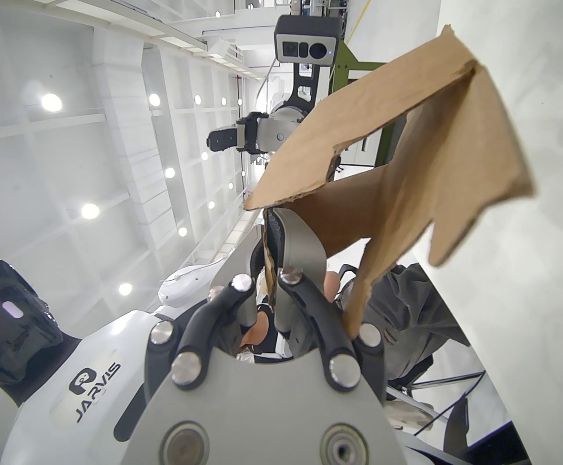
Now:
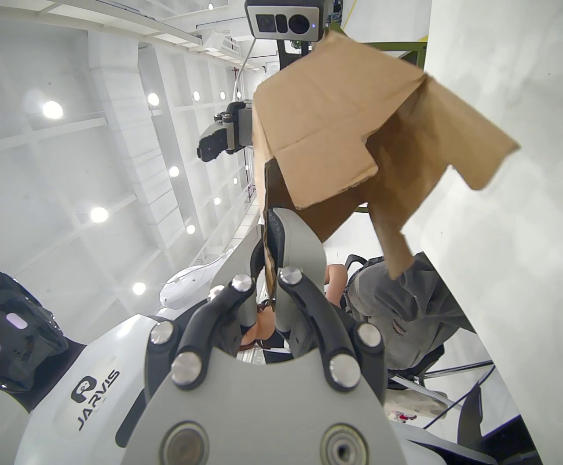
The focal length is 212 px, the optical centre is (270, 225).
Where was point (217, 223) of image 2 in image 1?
[210, 227]
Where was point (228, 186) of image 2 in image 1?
[224, 191]
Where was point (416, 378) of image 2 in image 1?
[404, 388]
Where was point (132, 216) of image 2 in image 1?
[124, 215]
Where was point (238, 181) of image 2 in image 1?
[233, 186]
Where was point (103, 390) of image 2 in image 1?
[103, 382]
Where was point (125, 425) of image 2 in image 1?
[125, 419]
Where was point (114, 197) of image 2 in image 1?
[106, 194]
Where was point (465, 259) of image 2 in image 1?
[457, 268]
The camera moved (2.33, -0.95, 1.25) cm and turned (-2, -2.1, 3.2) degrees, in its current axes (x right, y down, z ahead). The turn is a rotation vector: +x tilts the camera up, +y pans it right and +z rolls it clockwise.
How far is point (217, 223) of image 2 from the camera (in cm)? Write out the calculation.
In image 1: (210, 227)
Lens distortion: small
With the camera's turn undone = (210, 227) rotated by (2, 2.1, -3.2) degrees = (218, 223)
Disparity in x = 218 - 217 = 1 px, too small to triangulate
Depth by eye ≈ 637.2 cm
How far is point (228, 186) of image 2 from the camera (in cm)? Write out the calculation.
In image 1: (224, 191)
Lens distortion: small
With the camera's turn undone = (224, 191) rotated by (2, 2.1, -3.2) degrees = (230, 186)
Disparity in x = 230 - 228 = 2 px, too small to triangulate
Depth by eye ≈ 677.5 cm
